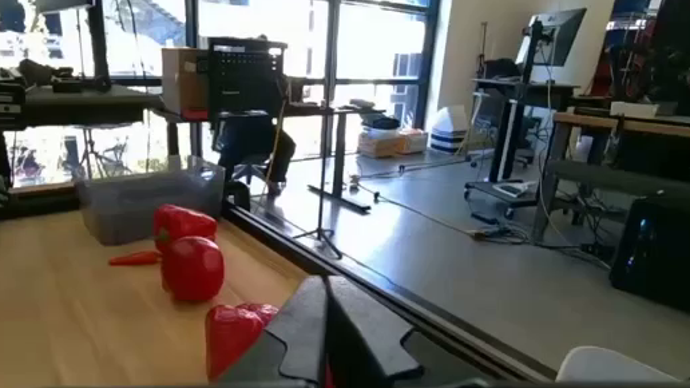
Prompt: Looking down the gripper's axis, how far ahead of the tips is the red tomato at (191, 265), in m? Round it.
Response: 0.29 metres

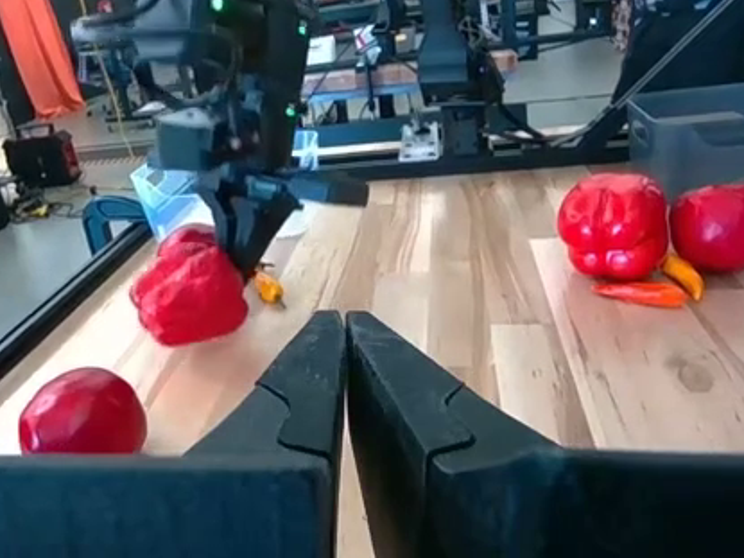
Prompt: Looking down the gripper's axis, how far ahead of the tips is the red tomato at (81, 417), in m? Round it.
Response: 0.16 metres

